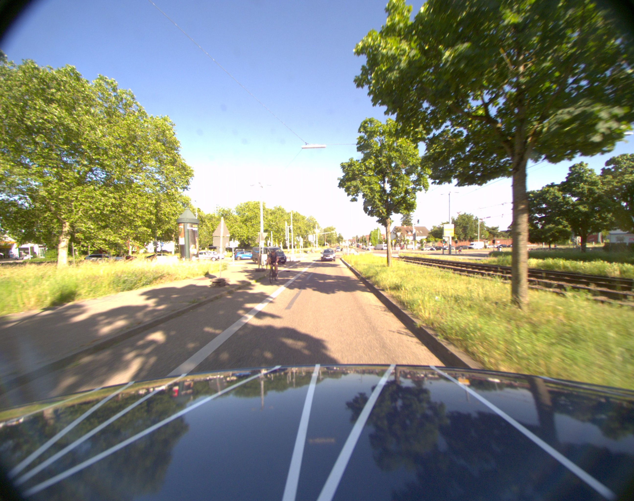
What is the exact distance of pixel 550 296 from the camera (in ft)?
22.3

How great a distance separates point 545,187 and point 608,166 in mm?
7654

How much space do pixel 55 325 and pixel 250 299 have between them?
15.0ft

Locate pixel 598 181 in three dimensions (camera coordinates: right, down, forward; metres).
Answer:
(33.44, -8.56, 26.60)

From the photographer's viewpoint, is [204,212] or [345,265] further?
[204,212]

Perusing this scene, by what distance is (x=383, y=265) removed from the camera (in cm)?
1635

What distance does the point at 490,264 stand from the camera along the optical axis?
669 inches

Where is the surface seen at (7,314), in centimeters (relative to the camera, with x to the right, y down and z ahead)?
(-770, 153, 553)

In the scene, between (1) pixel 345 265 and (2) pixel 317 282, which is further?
(1) pixel 345 265

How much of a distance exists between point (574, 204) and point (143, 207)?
48.4m

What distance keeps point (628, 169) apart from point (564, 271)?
3297 centimetres

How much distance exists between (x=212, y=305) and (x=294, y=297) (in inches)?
106

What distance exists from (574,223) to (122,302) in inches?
1758

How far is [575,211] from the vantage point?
27.1m

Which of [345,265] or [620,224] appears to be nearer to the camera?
[345,265]

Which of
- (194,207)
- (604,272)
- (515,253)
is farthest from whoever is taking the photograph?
(194,207)

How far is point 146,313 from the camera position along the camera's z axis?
6.01 m

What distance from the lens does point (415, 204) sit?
45.2ft

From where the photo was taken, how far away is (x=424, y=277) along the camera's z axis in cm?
1003

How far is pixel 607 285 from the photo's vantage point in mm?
9025

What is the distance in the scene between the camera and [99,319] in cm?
542

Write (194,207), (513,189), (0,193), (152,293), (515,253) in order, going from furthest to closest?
1. (194,207)
2. (0,193)
3. (152,293)
4. (515,253)
5. (513,189)

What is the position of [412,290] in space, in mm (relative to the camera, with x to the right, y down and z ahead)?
(3145, 1242, 7428)
